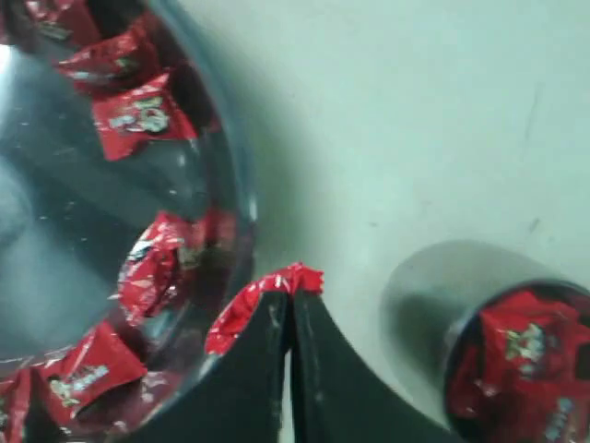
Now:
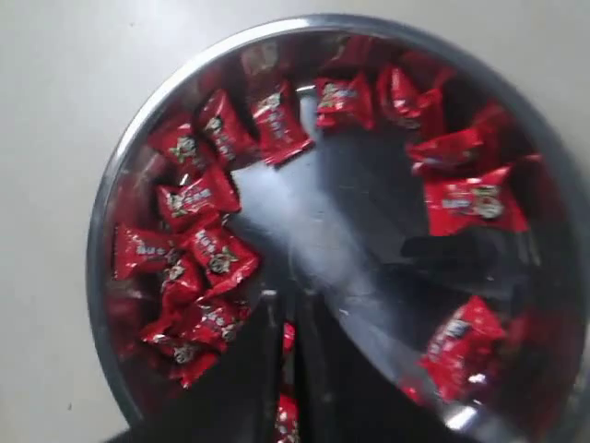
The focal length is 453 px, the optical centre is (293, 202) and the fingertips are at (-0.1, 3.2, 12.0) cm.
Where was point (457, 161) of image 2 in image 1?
[113, 72]
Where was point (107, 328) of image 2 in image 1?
out of view
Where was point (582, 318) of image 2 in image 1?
[237, 203]
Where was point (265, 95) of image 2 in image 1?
out of view
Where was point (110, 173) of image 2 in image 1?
out of view
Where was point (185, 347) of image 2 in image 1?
out of view
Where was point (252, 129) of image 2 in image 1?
out of view
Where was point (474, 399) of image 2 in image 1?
[168, 309]
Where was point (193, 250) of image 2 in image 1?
out of view
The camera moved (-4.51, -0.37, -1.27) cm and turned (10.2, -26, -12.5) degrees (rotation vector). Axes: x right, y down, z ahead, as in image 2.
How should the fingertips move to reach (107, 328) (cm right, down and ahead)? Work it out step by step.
Match in image 1: out of view, so can't triangulate
Depth ≈ 23.8 cm
Right of the camera = (x - centre x) × depth / focal length = (107 - 293) × 23.8 / 453 = -9.8 cm
Down from the camera = (y - centre y) × depth / focal length = (328 - 202) × 23.8 / 453 = 6.6 cm
From the fingertips = (right, down, depth) - fingertips = (-9.8, 6.6, 23.8) - (-0.1, 3.2, 12.0) = (-9.7, 3.4, 11.8) cm
Between the fingers? no
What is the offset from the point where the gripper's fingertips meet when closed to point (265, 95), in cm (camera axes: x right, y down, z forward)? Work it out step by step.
Match in image 1: out of view, so can't triangulate
Depth ≈ 24.2 cm
Right of the camera = (x - centre x) × depth / focal length = (265 - 293) × 24.2 / 453 = -1.5 cm
Down from the camera = (y - centre y) × depth / focal length = (95 - 202) × 24.2 / 453 = -5.7 cm
From the fingertips = (right, down, depth) - fingertips = (-1.5, -5.7, 24.2) - (-0.1, 3.2, 12.0) = (-1.4, -8.9, 12.2) cm
Between the fingers? no
